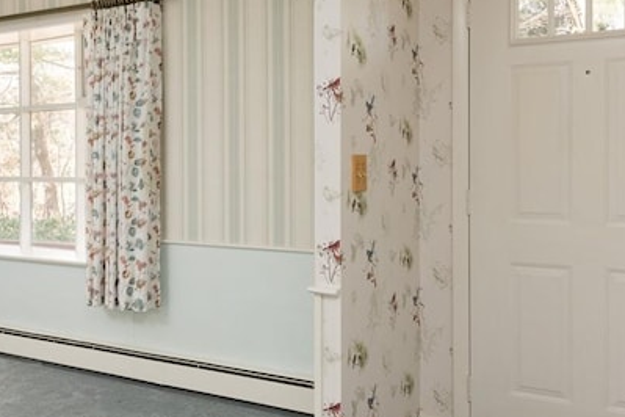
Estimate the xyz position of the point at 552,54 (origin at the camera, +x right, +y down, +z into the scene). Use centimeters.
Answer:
(93, -60, 252)

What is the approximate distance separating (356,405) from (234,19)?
6.53ft

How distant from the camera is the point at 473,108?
266cm

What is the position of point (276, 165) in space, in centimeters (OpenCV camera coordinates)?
(-18, -22, 319)

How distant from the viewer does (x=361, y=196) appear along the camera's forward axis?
7.26ft

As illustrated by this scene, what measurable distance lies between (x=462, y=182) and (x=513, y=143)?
252 mm

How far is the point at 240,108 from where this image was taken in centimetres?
325

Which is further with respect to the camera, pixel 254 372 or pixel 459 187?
pixel 254 372

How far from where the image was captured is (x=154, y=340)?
11.6 ft

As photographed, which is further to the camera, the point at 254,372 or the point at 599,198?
the point at 254,372

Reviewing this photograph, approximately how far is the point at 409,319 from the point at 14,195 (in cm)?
276

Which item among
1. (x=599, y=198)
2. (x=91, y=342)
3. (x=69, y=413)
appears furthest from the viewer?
(x=91, y=342)

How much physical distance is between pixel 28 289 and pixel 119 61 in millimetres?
1561

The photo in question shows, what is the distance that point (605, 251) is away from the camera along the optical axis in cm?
251

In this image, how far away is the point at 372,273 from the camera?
7.63ft

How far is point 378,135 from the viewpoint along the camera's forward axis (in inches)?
92.0

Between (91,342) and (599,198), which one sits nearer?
(599,198)

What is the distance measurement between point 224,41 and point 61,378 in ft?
6.72

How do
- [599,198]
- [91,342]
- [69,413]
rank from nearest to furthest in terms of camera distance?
[599,198]
[69,413]
[91,342]

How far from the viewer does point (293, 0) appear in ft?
10.1

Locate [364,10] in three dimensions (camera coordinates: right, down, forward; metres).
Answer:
(0.18, -0.68, 2.19)

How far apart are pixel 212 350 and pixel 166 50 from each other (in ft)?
5.29

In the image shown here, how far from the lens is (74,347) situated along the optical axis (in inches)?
146
